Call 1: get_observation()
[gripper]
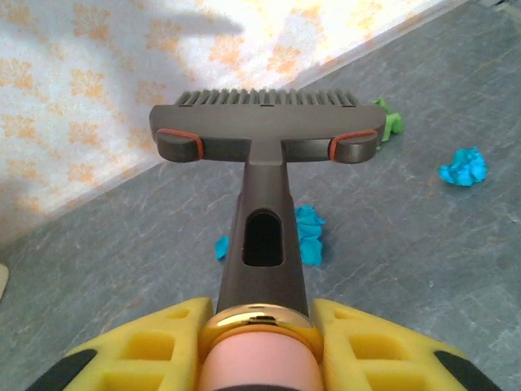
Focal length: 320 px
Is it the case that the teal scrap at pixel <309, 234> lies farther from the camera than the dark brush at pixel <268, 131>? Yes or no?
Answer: yes
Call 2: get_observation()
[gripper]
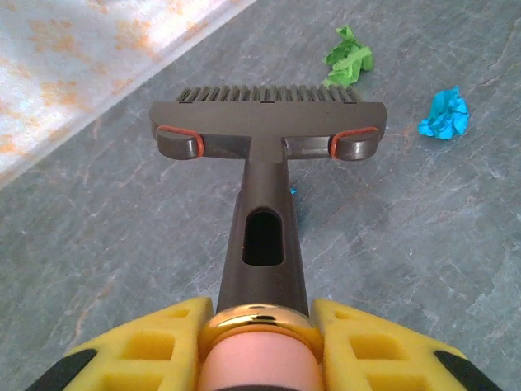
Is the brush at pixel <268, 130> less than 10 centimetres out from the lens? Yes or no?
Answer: no
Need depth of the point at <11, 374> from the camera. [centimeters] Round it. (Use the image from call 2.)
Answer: About 43 centimetres from the camera.
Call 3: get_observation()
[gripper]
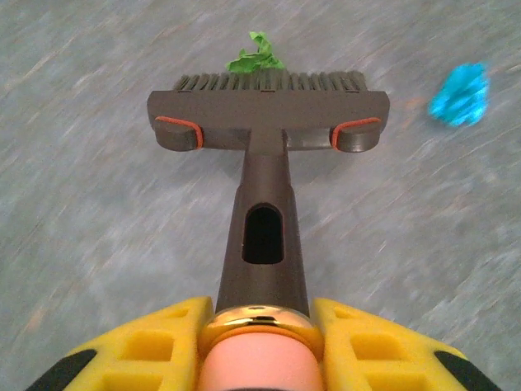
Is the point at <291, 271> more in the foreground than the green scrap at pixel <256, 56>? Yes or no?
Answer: yes
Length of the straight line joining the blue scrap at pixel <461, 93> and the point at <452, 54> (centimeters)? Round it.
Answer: It comes to 4 centimetres.
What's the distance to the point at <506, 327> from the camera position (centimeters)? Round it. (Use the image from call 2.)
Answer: Maybe 24 centimetres.
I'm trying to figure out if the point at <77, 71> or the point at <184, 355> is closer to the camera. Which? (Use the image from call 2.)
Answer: The point at <184, 355> sits closer.
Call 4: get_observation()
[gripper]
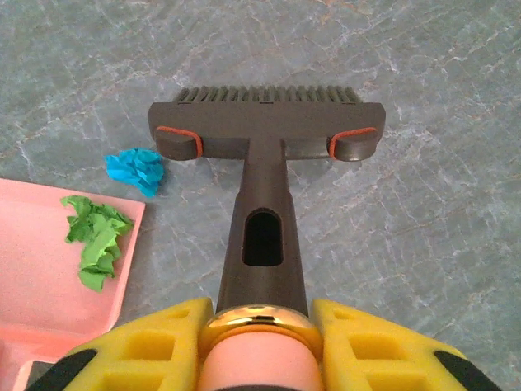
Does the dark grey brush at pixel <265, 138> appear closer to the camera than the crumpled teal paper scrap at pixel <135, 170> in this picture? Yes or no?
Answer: yes
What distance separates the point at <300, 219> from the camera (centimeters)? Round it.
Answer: It's roughly 27 centimetres from the lens.
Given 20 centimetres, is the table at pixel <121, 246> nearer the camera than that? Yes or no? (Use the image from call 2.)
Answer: no
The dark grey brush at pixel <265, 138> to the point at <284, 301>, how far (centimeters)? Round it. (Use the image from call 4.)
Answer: Best guess: 10 centimetres.
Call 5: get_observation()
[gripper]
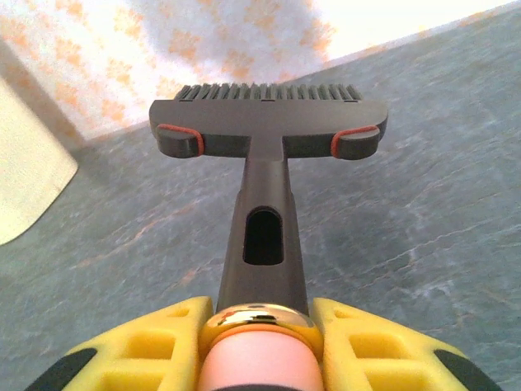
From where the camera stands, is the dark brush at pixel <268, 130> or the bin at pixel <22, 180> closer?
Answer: Going with the dark brush.
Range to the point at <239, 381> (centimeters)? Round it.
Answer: About 6 centimetres from the camera.
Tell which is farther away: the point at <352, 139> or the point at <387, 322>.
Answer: It's the point at <352, 139>.
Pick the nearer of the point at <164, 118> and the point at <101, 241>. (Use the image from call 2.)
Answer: The point at <164, 118> sits closer.
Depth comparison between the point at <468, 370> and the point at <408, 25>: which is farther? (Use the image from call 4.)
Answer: It's the point at <408, 25>.
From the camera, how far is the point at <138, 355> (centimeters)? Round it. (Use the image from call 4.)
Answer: Estimated at 7 centimetres.
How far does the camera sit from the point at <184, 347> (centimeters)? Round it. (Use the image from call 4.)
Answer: Maybe 7 centimetres.
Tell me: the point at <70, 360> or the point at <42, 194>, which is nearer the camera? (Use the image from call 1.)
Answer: The point at <70, 360> is the nearer one.
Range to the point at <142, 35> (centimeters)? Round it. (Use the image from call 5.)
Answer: Roughly 53 centimetres from the viewpoint.
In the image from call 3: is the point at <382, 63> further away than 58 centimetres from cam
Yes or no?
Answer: no
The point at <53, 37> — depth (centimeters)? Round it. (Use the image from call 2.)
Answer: Around 40 centimetres.
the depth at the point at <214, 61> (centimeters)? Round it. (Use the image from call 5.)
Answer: Estimated at 55 centimetres.
